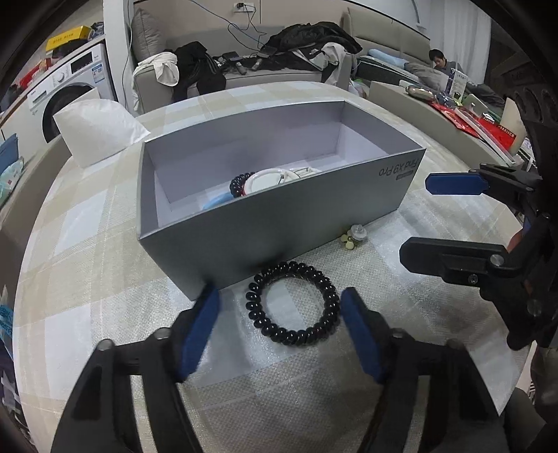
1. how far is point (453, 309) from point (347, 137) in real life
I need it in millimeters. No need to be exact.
179 mm
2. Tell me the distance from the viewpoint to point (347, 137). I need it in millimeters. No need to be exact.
187 mm
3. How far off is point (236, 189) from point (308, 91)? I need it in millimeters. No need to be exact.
381 mm
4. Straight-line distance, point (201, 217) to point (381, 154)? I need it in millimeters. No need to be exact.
156 mm
